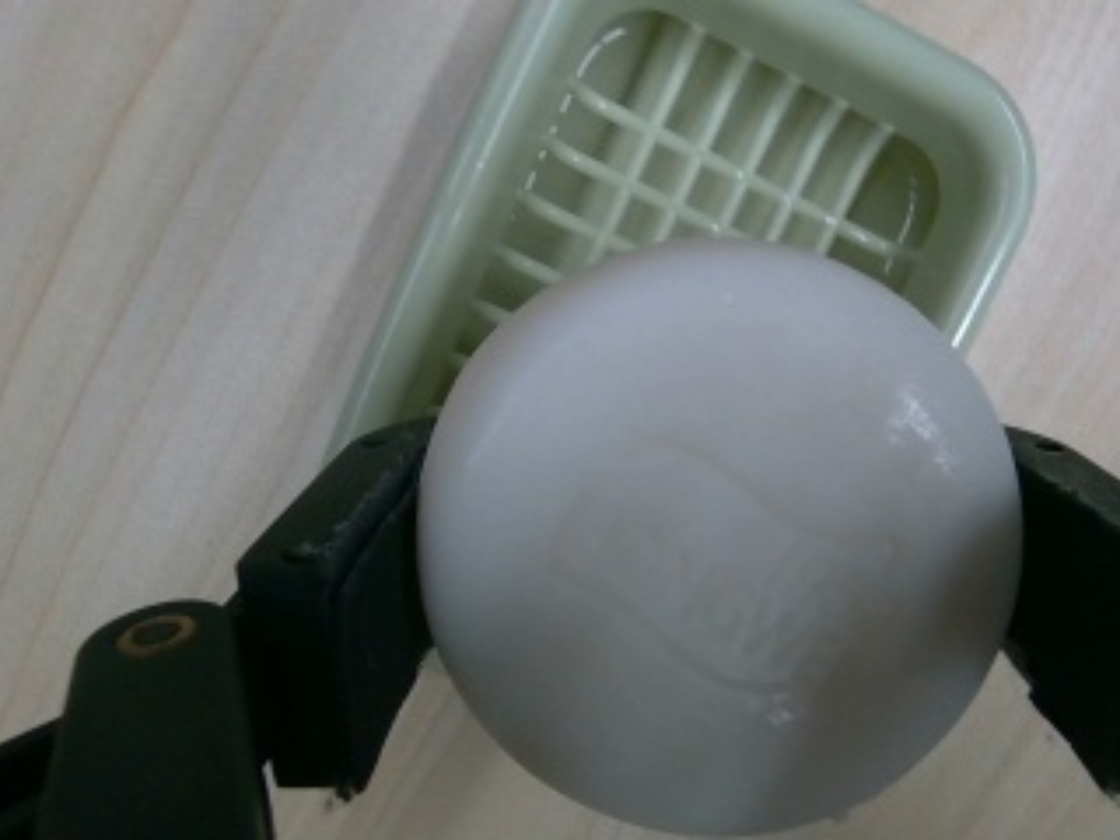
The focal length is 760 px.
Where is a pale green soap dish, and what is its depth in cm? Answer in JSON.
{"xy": [925, 124], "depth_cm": 12.4}
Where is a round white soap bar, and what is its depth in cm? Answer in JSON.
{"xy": [719, 533], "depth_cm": 7.3}
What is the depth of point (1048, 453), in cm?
8.7
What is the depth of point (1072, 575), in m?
0.08
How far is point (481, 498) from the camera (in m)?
0.07
